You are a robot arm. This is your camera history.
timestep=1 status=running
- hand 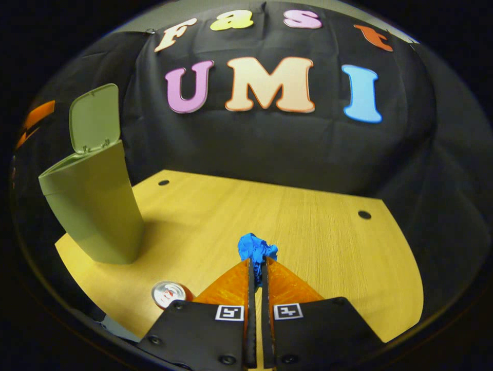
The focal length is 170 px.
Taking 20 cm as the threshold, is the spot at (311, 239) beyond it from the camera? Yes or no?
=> yes
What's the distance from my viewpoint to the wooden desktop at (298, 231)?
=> 44.1 cm
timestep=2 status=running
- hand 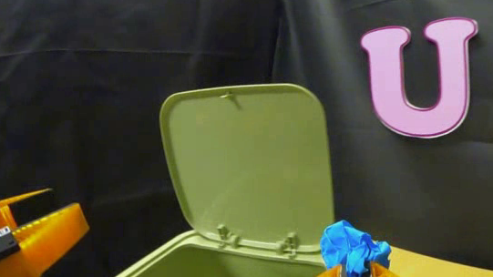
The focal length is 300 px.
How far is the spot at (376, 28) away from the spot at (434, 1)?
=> 17.3 cm
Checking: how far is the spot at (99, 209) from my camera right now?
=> 104.8 cm
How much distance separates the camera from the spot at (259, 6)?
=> 93.2 cm
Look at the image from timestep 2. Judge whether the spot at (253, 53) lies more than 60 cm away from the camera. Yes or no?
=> yes
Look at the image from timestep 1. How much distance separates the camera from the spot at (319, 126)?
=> 58.9 cm
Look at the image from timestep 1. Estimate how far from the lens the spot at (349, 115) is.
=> 52.8 cm
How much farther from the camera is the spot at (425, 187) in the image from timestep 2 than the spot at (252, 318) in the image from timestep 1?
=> 54.8 cm
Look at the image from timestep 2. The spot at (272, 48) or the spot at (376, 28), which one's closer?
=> the spot at (376, 28)
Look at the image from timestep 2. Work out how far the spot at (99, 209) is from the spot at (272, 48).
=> 93.5 cm
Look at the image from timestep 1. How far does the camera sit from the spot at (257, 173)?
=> 76.5 cm
